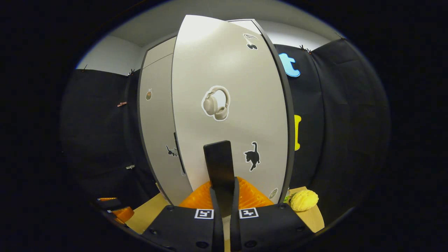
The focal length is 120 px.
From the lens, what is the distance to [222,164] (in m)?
0.117

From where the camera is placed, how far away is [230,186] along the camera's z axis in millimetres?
118

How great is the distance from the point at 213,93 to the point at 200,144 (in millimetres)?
75

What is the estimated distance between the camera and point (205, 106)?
0.133m

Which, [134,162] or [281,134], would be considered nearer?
[281,134]

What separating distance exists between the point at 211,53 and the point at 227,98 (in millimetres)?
88

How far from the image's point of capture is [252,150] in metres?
0.169

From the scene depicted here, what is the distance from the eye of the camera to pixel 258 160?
177 mm

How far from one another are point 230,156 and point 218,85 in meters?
0.103

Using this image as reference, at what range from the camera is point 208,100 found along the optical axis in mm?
135

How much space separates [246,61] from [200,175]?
21.8 centimetres

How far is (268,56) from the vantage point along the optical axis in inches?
7.73

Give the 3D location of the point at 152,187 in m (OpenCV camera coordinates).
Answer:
(-0.736, 0.680, 0.803)

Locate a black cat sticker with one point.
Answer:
[252, 156]

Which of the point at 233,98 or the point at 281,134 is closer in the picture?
the point at 233,98

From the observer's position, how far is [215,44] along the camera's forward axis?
0.448 feet

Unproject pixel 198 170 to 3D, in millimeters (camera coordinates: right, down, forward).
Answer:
(-33, 59, 128)

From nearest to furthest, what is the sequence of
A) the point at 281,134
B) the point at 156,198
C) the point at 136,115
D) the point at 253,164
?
the point at 253,164
the point at 281,134
the point at 156,198
the point at 136,115
